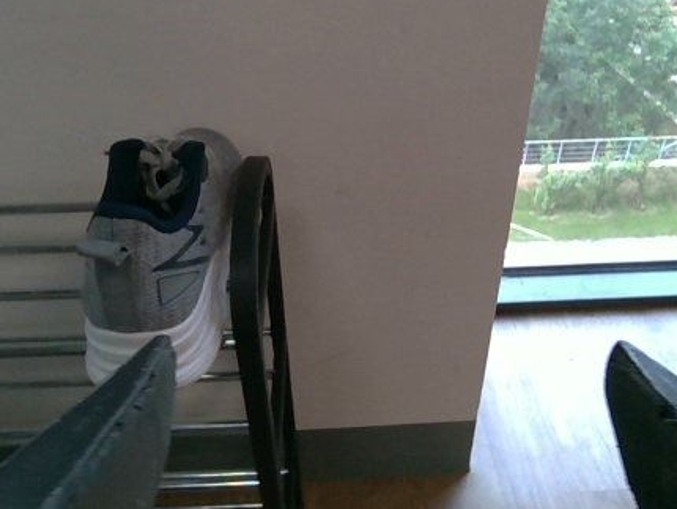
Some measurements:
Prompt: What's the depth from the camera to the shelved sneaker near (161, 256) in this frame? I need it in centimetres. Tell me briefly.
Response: Around 34.4cm.

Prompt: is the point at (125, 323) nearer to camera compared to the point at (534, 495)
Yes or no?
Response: Yes.

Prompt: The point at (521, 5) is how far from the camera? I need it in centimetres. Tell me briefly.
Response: About 49.0cm from the camera.

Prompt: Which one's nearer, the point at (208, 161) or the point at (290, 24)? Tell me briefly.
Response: Looks like the point at (208, 161).

